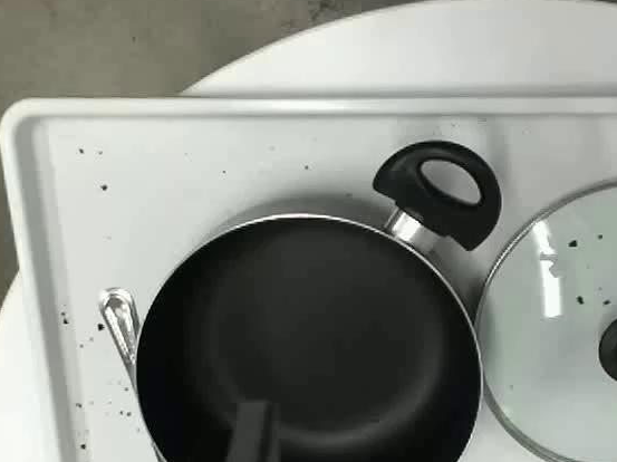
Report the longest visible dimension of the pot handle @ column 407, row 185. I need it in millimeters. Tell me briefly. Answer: End to end, the pot handle @ column 407, row 185 spans about 81 millimeters.
